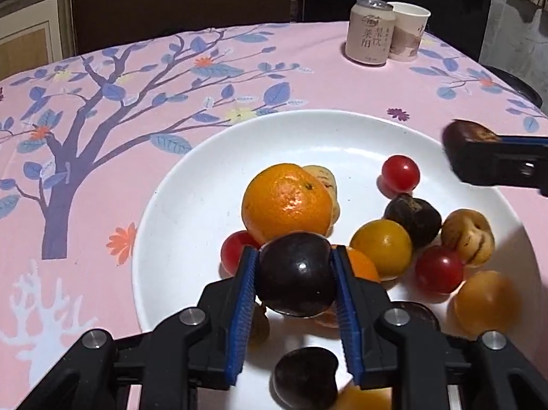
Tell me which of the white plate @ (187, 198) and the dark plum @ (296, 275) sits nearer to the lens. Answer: dark plum
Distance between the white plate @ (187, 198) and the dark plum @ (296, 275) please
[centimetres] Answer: 12.5
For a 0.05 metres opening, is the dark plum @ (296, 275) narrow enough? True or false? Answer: True
